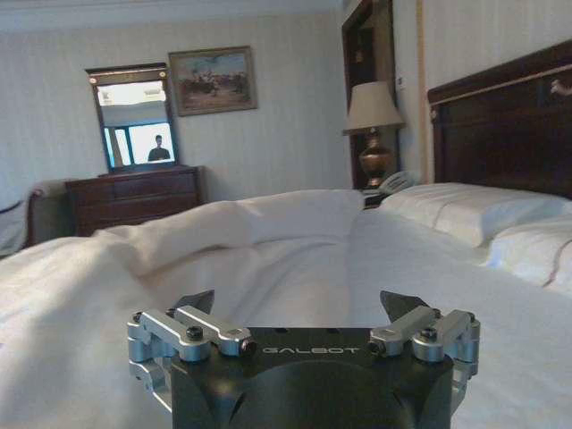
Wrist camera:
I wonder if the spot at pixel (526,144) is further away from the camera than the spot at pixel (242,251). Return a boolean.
True
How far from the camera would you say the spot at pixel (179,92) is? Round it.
340 cm
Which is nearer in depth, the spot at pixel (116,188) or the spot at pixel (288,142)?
The spot at pixel (116,188)
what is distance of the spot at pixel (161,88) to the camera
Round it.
335 cm
